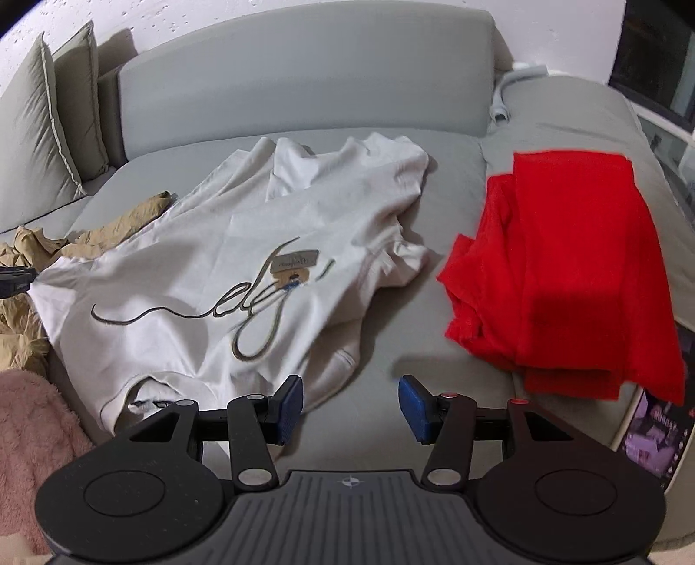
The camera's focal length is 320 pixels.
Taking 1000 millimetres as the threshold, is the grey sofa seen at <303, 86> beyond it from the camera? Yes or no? No
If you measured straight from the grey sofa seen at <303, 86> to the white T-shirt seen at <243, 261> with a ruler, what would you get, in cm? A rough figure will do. 41
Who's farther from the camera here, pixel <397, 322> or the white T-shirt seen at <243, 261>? white T-shirt seen at <243, 261>
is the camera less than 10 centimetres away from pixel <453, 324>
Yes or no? No
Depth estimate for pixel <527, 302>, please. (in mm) 239
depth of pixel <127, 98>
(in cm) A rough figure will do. 55
